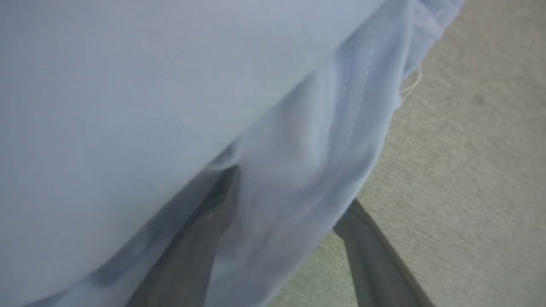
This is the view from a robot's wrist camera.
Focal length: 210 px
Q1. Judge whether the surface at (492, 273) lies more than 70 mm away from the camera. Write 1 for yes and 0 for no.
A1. 1

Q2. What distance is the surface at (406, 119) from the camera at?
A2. Approximately 101 mm.

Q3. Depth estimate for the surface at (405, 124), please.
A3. Estimated at 101 mm.

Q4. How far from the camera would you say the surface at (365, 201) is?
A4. Roughly 100 mm from the viewpoint.

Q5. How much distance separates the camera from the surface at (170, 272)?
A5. The camera is 56 mm from the surface at (170, 272).

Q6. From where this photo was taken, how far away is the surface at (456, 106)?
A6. 103 mm from the camera.

